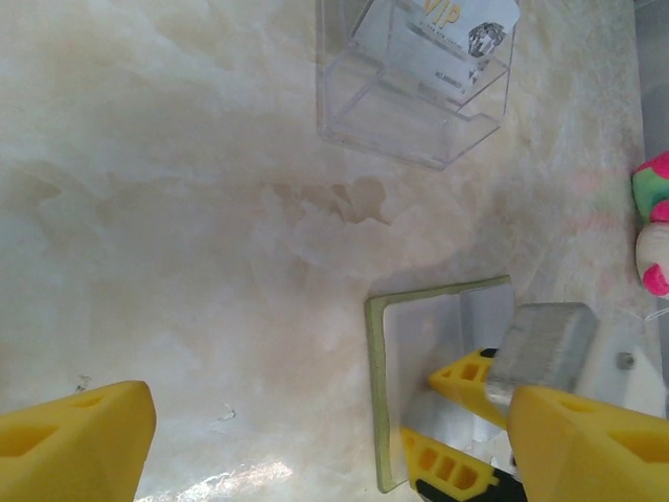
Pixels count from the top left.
Is the robot's tool lined up with the credit card located at <444, 43>, allowing 5cm of error?
A) Yes
B) No
B) No

Determine if the end effector, advanced 9.1cm along its pointing direction, would still be short of the credit card located at <444, 43>.
A) No
B) Yes
B) Yes

Compared with the jaws, is the open card holder located at <429, 335> on the left or the right?
A) right
B) left
A) right

Project the fingertip-to-open card holder located at <429, 335> vector onto the approach axis: how long is it?
A) 3.5cm
B) 13.1cm
C) 6.8cm
D) 1.8cm
B) 13.1cm

